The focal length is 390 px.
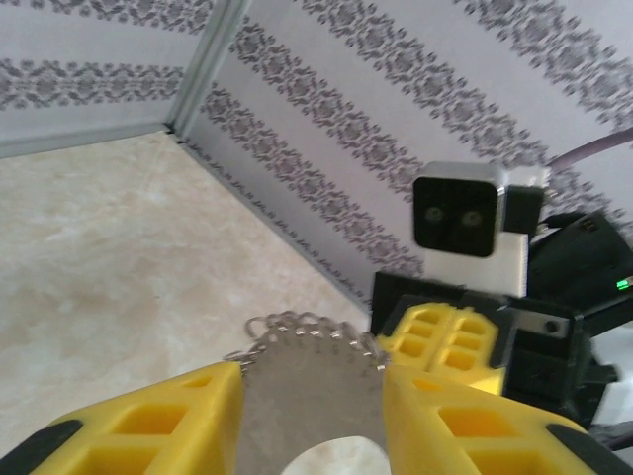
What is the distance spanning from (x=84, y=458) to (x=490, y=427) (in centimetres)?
6.8

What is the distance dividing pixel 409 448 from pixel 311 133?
0.675m

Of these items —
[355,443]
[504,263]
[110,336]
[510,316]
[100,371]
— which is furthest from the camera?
[355,443]

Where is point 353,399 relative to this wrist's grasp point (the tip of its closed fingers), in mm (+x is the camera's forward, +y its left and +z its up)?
(37, -14, -19)

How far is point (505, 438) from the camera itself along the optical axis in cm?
6.0

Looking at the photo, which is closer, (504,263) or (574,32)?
(504,263)

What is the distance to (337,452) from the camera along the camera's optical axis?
0.461 meters

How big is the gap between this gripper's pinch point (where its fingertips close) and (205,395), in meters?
0.029

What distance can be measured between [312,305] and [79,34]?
49.2 centimetres

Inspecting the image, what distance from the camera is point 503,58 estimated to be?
0.551 meters

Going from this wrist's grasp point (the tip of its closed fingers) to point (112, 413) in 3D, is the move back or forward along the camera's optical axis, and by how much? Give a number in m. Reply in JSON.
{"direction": "back", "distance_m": 0.027}

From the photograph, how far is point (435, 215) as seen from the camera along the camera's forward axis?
19.6 centimetres

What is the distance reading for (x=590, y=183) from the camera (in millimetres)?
564

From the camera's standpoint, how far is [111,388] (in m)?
0.370

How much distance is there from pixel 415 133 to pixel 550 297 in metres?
0.443

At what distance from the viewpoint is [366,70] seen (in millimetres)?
631

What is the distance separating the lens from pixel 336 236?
0.757m

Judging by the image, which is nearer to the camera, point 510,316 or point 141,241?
point 510,316

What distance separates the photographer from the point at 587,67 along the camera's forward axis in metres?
0.518

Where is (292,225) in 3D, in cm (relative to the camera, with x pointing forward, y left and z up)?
(78.8, 3.5, 3.1)

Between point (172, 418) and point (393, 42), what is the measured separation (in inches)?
25.54

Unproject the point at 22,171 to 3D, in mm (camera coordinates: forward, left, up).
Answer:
(481, 360, 86)

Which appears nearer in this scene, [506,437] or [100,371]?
[506,437]

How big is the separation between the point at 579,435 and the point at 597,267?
0.217 meters

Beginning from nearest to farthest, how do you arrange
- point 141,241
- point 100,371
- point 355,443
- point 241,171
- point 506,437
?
point 506,437, point 100,371, point 355,443, point 141,241, point 241,171

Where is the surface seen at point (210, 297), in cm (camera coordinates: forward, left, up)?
(51.5, 13.2, -7.5)

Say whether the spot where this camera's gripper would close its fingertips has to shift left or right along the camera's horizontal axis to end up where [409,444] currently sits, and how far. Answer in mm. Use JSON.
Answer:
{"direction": "right", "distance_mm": 18}
